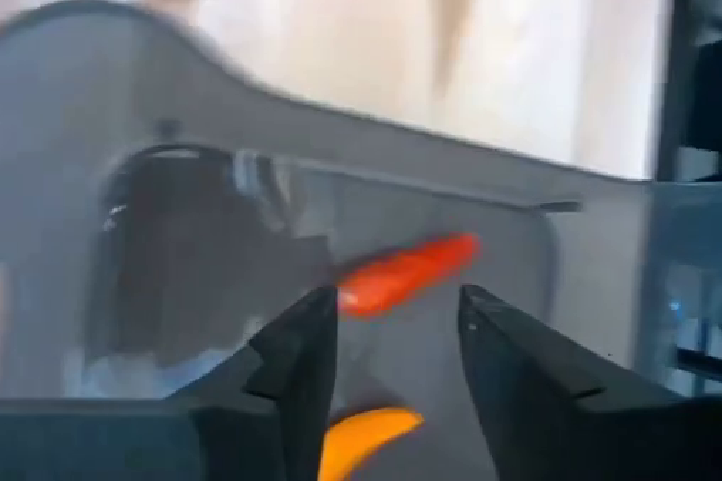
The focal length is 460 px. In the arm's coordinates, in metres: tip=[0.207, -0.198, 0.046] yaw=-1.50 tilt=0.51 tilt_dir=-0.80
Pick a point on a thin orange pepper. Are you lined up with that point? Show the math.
Thin orange pepper: pixel (388, 281)
Going straight down, the gripper lands at: (326, 279)
Offset right in the picture ≈ 0.021 m
Offset up in the picture ≈ 0.000 m
Picture right, in the arm's axes = (cos(yaw), sin(yaw)) = (cos(-1.50), sin(-1.50)) = (0.071, -0.997)
Picture up, in the arm's axes = (-sin(yaw), cos(yaw)) = (0.997, 0.071)
Move = offset right × picture right + offset up × picture up = 0.021 × (0.071, -0.997) + 0.000 × (0.997, 0.071) = (0.001, -0.021) m
New position = tip + move = (0.207, -0.198) + (0.001, -0.021) = (0.208, -0.219) m
Length of the move = √(0.001² + (-0.021)²) = 0.021 m
Lined up (within 0.02 m)? 0.021 ≥ 0.02, so no
